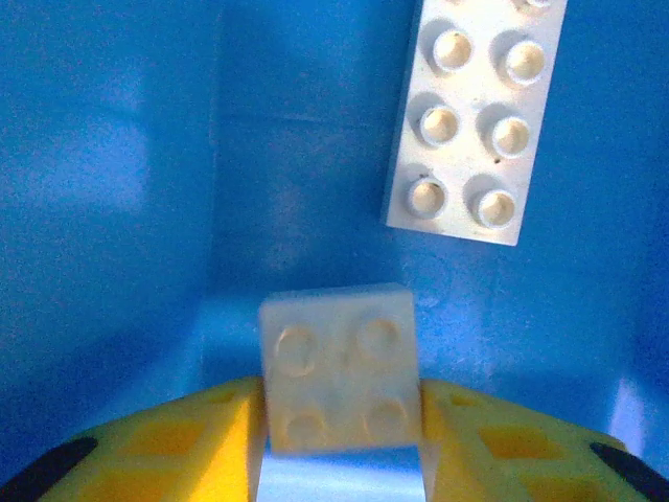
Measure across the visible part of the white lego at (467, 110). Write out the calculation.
Physical size ≈ 3.1 cm
Opposite edges: (406, 99), (540, 125)
Size in pixels = √((540 - 406)² + (125 - 99)²) = 136 px
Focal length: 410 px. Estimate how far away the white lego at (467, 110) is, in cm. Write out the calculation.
Distance from the camera = focal length × physical size / size in pixels = 410 × 3.1 / 136 = 9.3 cm
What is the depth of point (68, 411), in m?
0.070
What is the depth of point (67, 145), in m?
0.063
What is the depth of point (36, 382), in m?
0.062
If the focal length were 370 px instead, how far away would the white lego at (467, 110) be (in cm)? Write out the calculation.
Distance from the camera = focal length × physical size / size in pixels = 370 × 3.1 / 136 = 8.4 cm
